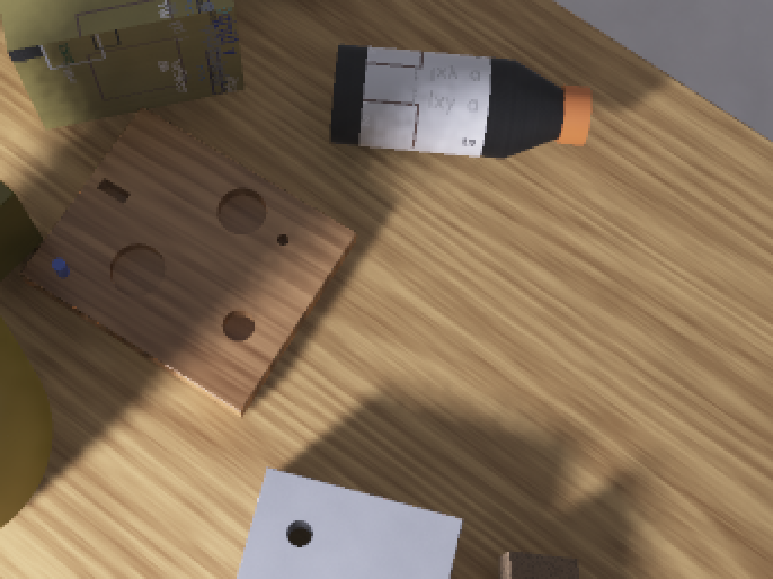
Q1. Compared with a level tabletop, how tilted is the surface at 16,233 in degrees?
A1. 90

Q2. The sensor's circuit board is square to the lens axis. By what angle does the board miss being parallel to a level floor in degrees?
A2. 17

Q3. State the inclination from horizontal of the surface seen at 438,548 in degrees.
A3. 0

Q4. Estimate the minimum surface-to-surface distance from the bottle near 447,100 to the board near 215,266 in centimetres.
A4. 3

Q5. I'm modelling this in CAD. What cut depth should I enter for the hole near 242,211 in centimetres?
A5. 1

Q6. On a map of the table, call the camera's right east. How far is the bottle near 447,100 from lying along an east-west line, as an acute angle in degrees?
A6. 5

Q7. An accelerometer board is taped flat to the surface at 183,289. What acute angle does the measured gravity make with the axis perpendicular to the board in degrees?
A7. 0

